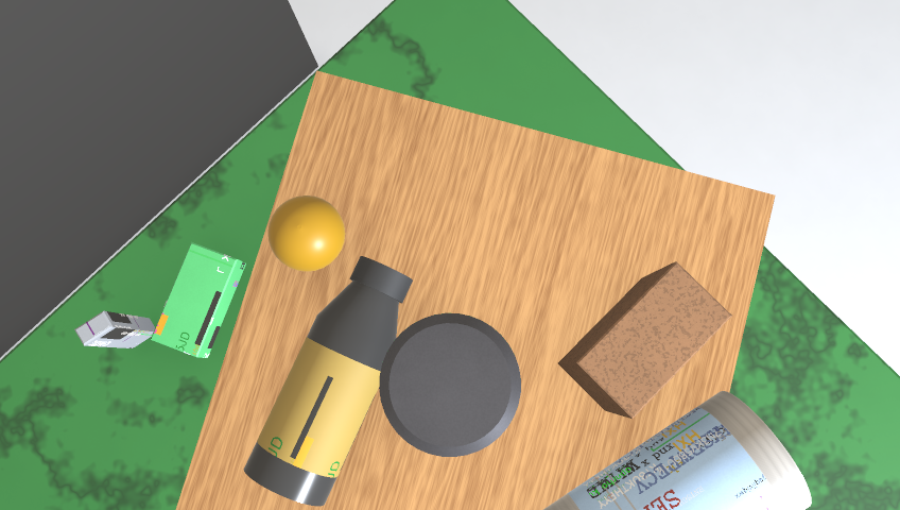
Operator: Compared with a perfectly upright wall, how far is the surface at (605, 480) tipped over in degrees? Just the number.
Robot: 18
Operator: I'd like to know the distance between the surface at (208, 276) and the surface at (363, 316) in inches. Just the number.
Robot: 3.5
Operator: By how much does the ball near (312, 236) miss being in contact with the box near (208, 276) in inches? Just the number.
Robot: 0.8
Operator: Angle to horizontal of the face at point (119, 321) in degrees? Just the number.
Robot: 90
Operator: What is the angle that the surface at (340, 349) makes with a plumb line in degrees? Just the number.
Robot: 87
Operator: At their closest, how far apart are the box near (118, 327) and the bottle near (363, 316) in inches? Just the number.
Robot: 3.1
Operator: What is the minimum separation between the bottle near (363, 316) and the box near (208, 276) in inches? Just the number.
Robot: 1.9
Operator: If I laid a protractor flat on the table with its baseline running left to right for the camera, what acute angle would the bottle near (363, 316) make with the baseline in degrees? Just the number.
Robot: 65
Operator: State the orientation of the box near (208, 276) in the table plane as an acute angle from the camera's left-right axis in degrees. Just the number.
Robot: 70
